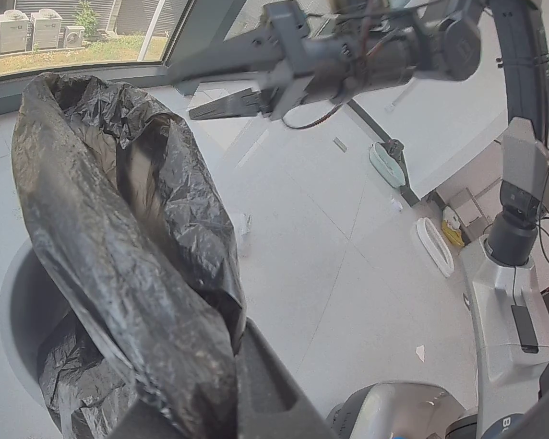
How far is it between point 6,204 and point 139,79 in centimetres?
60.2

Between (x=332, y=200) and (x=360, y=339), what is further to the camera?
(x=332, y=200)

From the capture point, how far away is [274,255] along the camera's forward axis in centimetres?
70.6

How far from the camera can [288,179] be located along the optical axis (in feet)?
3.204

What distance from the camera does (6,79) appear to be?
0.325 metres

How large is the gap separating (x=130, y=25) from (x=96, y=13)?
0.135 metres

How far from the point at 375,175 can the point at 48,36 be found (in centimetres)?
195.9

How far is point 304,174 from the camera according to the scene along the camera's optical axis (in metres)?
1.086

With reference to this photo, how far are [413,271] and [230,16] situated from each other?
1.470 m

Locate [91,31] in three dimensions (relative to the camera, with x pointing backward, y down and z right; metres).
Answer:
(-0.455, -0.531, -0.493)

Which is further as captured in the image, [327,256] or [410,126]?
[410,126]

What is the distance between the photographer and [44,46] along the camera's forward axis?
1.207 feet

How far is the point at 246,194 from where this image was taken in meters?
0.766

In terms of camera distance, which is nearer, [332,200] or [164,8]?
[164,8]

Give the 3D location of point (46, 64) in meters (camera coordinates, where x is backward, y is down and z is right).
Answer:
(-0.409, -0.420, -0.603)

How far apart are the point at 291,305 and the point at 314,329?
0.095m

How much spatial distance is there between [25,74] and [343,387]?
119.4 centimetres

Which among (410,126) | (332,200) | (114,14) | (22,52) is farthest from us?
(410,126)

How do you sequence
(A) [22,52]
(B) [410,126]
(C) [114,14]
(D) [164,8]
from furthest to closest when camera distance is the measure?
(B) [410,126]
(D) [164,8]
(C) [114,14]
(A) [22,52]

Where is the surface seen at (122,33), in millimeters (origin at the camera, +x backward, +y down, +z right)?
(-547, -582, -448)

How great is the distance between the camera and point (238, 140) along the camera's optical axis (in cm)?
90.3

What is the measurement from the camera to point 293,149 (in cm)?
115.6

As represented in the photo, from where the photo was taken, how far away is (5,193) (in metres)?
0.297
